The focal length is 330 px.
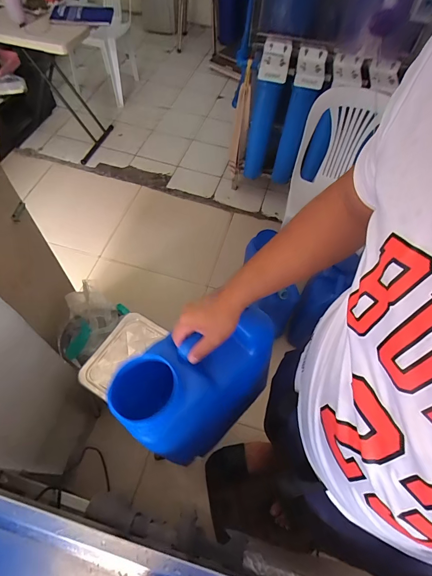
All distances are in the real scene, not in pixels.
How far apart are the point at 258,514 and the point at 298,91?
165.8 cm

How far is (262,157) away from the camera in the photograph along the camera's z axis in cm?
184.4

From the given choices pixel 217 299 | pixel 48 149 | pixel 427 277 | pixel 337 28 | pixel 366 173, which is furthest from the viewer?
pixel 48 149

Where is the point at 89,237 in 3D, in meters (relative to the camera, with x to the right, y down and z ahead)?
(-0.726, -0.289, 1.922)

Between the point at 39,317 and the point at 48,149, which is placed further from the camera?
the point at 48,149

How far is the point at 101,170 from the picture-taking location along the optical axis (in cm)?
213.3

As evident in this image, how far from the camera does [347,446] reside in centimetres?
33.0

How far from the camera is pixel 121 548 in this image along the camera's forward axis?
1.506 ft

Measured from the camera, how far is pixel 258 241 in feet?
4.574

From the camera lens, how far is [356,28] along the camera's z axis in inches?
51.77

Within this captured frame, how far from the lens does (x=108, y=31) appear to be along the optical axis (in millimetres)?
1984

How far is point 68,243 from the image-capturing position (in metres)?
1.838

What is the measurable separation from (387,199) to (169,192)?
6.395 ft

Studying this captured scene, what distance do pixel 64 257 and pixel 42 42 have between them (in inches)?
38.67

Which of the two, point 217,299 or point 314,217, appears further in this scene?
point 217,299

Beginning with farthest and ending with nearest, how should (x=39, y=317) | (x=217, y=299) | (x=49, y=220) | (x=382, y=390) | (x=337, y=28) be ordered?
1. (x=49, y=220)
2. (x=337, y=28)
3. (x=39, y=317)
4. (x=217, y=299)
5. (x=382, y=390)

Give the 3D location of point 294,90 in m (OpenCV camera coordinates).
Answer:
(0.328, -0.826, 1.395)

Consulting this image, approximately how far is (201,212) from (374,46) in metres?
1.155

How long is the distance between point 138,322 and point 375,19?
1217 mm

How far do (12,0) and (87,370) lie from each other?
1.656 metres

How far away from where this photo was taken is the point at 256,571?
0.769 m

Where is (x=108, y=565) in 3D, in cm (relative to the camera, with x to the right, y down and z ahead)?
(-14.5, 37.5, 45.2)

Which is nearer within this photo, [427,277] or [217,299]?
[427,277]
